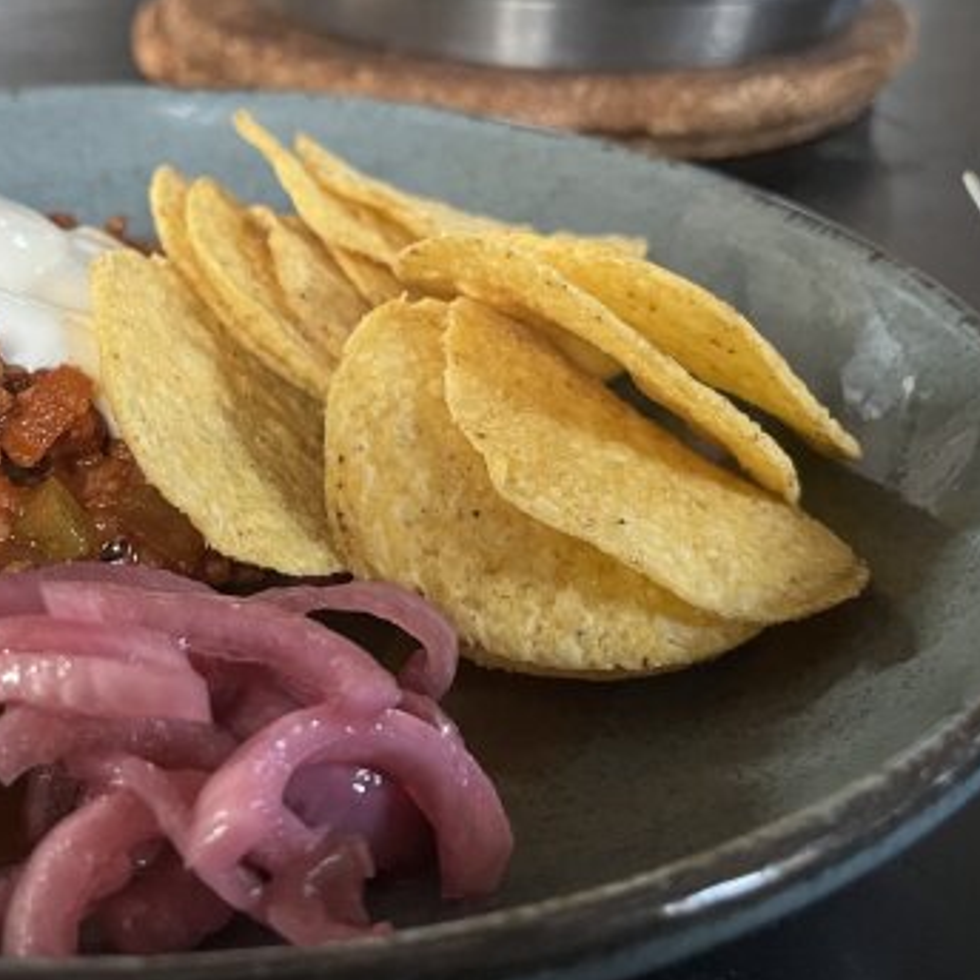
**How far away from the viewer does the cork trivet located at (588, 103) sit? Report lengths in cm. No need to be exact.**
54cm

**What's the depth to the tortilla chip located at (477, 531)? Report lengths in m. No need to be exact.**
0.36m

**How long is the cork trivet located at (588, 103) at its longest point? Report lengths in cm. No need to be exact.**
16cm

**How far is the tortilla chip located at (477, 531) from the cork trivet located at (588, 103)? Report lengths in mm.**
206mm

